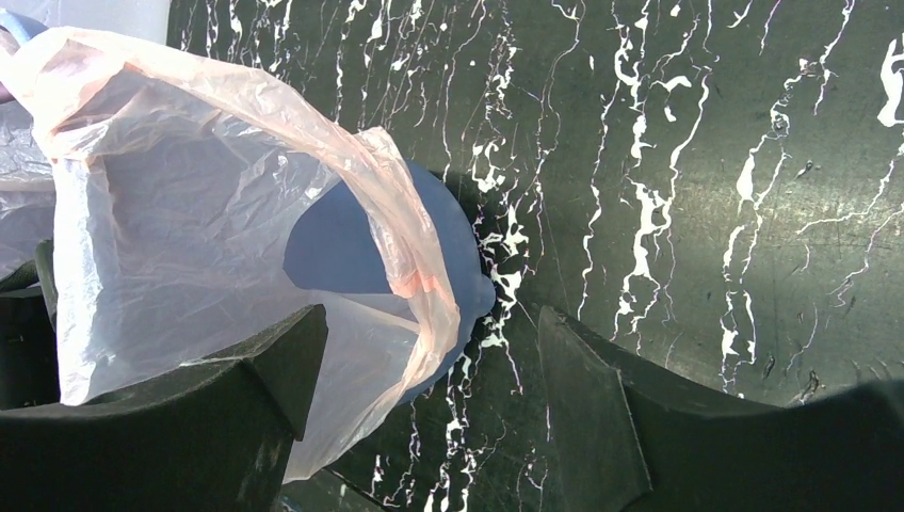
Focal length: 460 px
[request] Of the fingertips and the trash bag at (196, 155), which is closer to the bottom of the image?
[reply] the fingertips
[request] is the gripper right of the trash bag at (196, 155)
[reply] yes
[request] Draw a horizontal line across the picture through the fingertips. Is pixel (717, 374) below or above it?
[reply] below
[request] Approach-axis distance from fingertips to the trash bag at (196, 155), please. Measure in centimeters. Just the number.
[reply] 5.6
